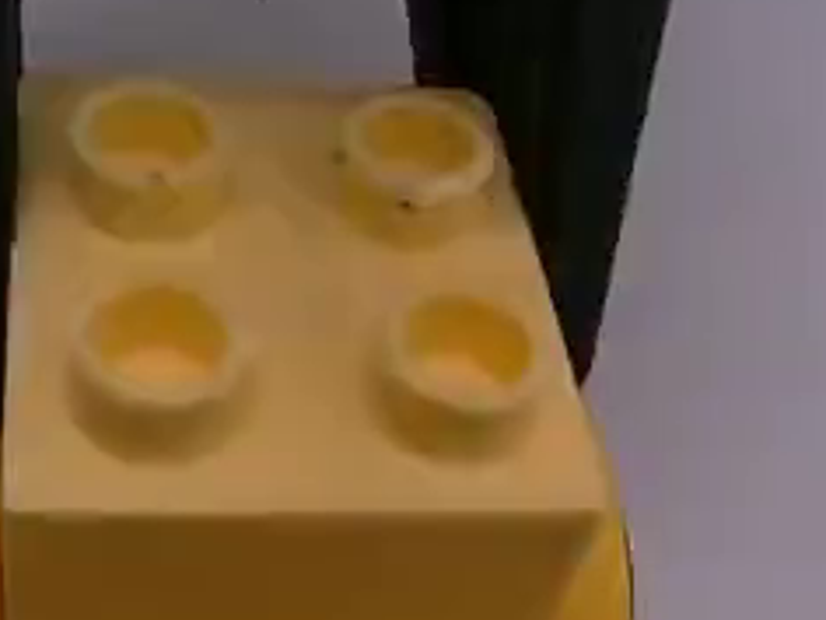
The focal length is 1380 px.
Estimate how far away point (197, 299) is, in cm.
7.7
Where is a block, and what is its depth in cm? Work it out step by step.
Pixel: (306, 460)
Edges: (8, 387), (572, 387)
Span in the image = 572 - 8 = 564 px
True span ≈ 3.2 cm
Depth = focal length · true span / span in the image = 1380 · 3.2 / 564 = 7.8 cm
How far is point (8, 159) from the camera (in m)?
0.080
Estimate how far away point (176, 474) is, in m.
0.073
